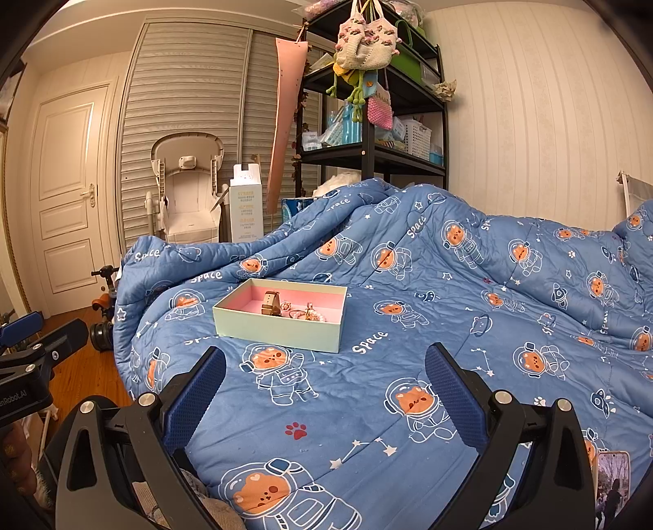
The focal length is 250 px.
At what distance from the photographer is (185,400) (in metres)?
0.07

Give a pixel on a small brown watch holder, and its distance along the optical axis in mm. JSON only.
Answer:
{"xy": [270, 304], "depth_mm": 392}

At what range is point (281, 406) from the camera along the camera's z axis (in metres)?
0.24

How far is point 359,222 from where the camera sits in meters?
0.61

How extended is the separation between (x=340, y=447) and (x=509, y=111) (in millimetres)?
1671

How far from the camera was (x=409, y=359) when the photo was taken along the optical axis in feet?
1.08

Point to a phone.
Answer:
(612, 481)

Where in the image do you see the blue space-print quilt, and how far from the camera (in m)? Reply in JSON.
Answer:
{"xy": [408, 359], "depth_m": 0.331}

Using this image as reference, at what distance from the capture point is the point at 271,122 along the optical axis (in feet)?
5.44

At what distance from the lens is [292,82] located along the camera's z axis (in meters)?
0.94

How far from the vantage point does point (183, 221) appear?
1.32 metres

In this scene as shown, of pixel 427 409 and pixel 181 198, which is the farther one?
pixel 181 198

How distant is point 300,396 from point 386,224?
471 mm

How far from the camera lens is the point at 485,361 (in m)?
0.31

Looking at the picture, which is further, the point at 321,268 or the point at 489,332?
the point at 321,268

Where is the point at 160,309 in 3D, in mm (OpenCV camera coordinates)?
(-329, 68, 415)

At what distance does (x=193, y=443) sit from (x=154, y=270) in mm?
398

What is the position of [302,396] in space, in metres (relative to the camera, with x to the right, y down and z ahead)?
(-0.028, 0.138, 0.262)

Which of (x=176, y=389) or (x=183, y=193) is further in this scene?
(x=183, y=193)

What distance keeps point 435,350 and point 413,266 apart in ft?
1.73
